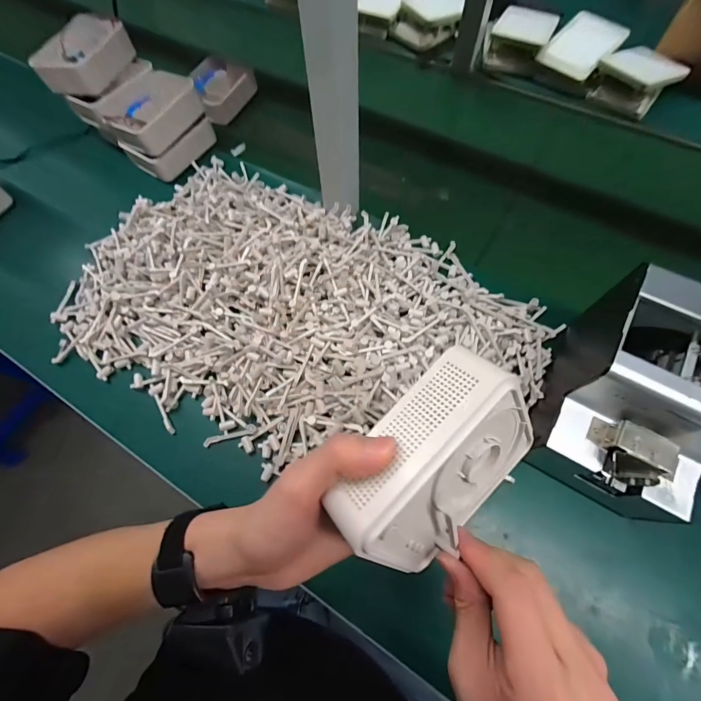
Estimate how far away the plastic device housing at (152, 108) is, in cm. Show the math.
Endpoints: (120, 141), (188, 77)
Physical size ≈ 14.6 cm
Size in pixels = √((188 − 120)² + (141 − 77)²) = 93 px
Focal length ≈ 350 px
Depth = focal length × physical size ÷ size in pixels = 350 × 14.6 ÷ 93 = 54.9 cm
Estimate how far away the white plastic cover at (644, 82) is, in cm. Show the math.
Endpoints: (586, 97), (689, 69)
Physical size ≈ 18.4 cm
Size in pixels = √((689 − 586)² + (97 − 69)²) = 107 px
Depth = focal length × physical size ÷ size in pixels = 350 × 18.4 ÷ 107 = 60.2 cm
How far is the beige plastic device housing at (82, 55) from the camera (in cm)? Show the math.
Endpoints: (50, 89), (122, 24)
Physical size ≈ 15.0 cm
Size in pixels = √((122 − 50)² + (89 − 24)²) = 97 px
Depth = focal length × physical size ÷ size in pixels = 350 × 15.0 ÷ 97 = 54.1 cm
